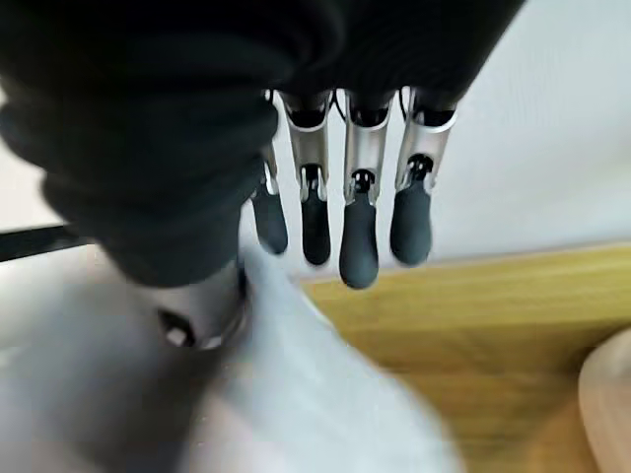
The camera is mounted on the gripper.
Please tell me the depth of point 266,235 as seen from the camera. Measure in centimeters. around 13.2 cm
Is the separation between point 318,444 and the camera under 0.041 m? no
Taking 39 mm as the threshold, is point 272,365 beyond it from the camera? yes
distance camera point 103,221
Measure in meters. around 0.061 m
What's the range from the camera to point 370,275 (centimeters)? around 11.5 cm
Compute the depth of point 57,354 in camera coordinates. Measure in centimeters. around 12.5 cm
